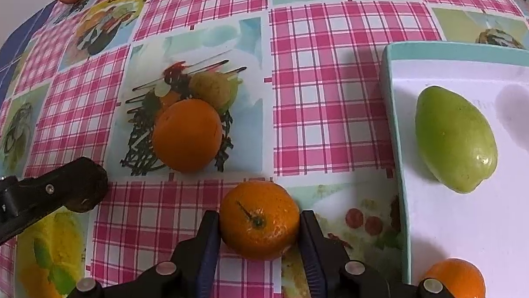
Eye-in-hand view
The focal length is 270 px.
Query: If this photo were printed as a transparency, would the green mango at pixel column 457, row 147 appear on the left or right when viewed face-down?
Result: Left.
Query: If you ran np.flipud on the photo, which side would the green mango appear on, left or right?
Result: Right.
